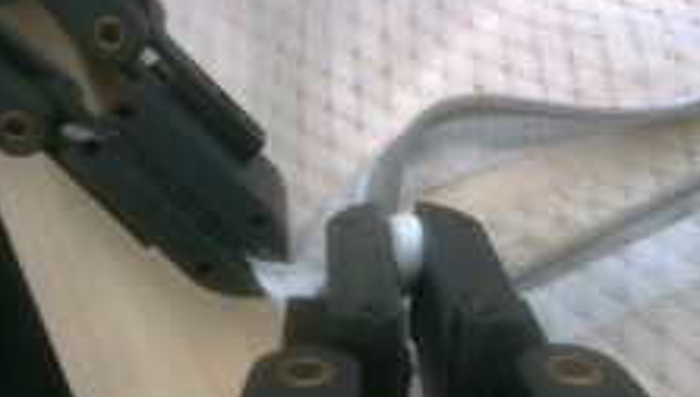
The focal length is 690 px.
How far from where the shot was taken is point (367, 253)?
8.7cm

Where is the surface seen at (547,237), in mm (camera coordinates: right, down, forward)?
(37, 7, 128)

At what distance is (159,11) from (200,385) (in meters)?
0.07

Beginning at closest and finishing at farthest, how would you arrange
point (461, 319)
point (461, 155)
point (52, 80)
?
point (461, 319) < point (52, 80) < point (461, 155)

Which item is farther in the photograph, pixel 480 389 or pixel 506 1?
pixel 506 1

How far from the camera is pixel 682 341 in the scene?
0.390 ft

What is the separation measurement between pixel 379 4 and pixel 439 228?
0.07m

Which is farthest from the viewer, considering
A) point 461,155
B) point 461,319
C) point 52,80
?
point 461,155

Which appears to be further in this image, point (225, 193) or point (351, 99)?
point (351, 99)

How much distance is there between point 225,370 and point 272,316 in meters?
0.01

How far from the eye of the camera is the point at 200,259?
0.12 m

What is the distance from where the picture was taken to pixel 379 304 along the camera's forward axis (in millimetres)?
76

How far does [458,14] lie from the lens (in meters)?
0.15

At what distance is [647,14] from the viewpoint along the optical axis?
0.457ft

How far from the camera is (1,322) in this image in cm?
19.3

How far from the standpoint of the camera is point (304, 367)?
70mm

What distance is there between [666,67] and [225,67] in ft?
0.30

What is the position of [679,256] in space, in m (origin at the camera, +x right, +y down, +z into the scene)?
(0.059, 0.010, 0.123)

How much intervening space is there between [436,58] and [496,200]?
0.109 feet

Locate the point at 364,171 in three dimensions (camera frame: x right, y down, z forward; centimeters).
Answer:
(0.3, -0.5, 13.3)

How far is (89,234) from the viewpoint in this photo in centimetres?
14.7
